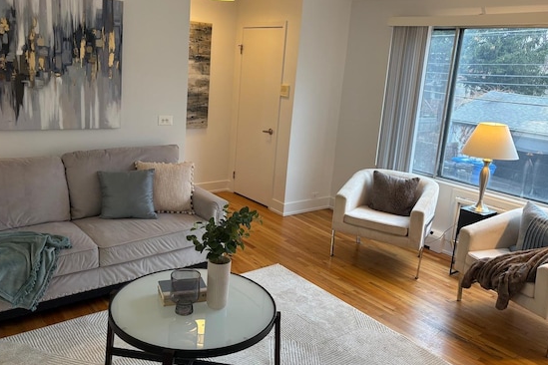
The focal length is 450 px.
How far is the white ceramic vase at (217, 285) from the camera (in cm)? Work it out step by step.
Endpoints: (219, 263), (217, 310)
Actual size ≈ 23.7 cm
Apparent size = sqrt((219 - 217)^2 + (310 - 263)^2) = 47 px
Distance = focal length * actual size / apparent size = 450 * 23.7 / 47 = 226.9 cm
